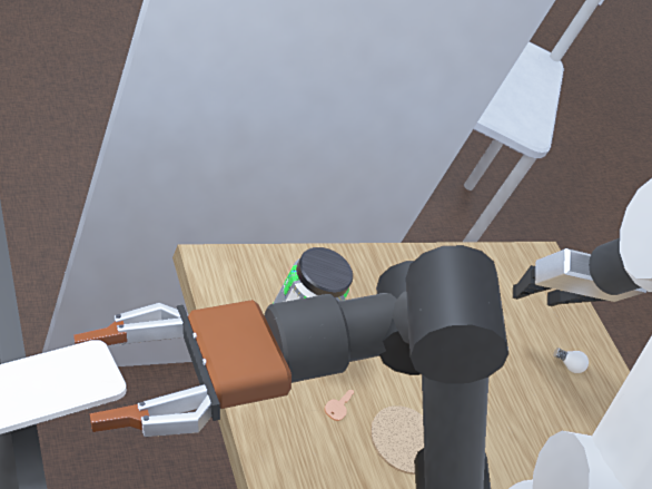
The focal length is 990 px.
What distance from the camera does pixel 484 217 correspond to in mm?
2275

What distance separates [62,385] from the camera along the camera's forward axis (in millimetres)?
740

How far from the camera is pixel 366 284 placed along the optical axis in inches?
50.32

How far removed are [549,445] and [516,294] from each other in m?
0.238

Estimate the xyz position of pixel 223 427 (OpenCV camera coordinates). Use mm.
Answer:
(-113, 200, 1081)

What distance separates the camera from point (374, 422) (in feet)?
3.708

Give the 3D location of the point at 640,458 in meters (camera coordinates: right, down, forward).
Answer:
(0.301, 0.204, 0.943)

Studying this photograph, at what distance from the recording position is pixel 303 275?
1069 millimetres

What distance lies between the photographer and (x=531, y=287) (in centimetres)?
116.8

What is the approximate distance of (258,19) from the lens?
1347mm

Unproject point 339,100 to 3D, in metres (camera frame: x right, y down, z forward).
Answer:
(0.022, -0.222, 1.525)

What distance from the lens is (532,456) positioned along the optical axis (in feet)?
3.905

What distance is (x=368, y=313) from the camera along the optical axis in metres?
0.796

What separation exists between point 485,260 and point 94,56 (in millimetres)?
1999
